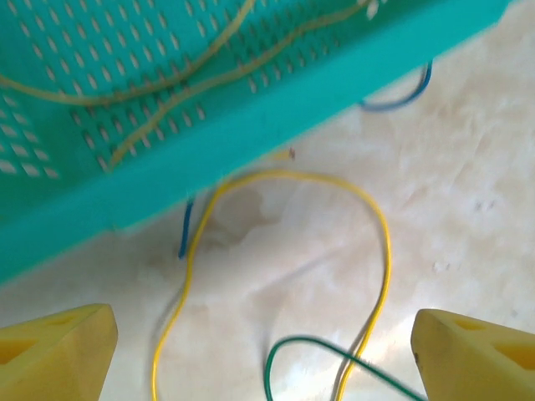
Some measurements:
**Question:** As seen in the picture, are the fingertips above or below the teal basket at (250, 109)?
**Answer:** below

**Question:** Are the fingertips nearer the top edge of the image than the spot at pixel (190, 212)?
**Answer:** no

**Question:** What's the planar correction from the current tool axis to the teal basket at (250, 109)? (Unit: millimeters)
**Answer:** left 4; up 56

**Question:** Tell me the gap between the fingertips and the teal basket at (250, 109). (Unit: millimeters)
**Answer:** 60

